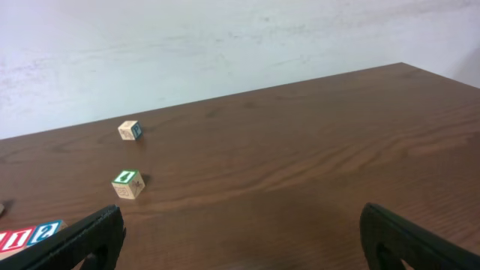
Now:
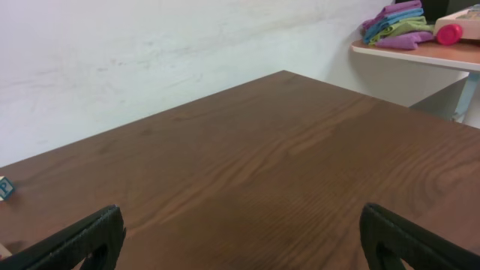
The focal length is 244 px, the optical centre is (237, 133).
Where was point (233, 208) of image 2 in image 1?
[340, 194]
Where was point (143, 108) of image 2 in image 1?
[247, 82]
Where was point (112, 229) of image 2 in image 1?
on the gripper
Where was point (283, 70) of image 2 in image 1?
[401, 63]
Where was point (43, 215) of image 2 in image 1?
[163, 159]
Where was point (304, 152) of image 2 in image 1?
[428, 155]
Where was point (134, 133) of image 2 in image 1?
[238, 104]
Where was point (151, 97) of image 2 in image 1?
[256, 73]
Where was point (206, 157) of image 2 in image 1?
[310, 139]
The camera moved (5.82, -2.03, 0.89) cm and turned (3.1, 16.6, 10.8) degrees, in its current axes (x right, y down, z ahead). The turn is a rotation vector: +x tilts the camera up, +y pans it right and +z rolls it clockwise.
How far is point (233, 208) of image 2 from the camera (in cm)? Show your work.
In image 1: (340, 194)
Lens distortion: small
Without the rotation = (340, 194) rotated by (-3.1, -16.6, -10.8) degrees = (275, 190)
Shift in x = 275 - 233 = 42 px
Pixels from centre = 275 - 237 = 38 px
Depth = (focal length × move right - pixels from centre × move ahead) / shift = (244 × 5.82 - 38 × 0.89) / 42 = (1420.08 - 33.82) / 42 = 1386.26 / 42 = 33.0 cm
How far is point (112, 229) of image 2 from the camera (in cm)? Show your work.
In image 1: it moves with the camera, so can't triangulate
Depth by eye ≈ 9.1 cm
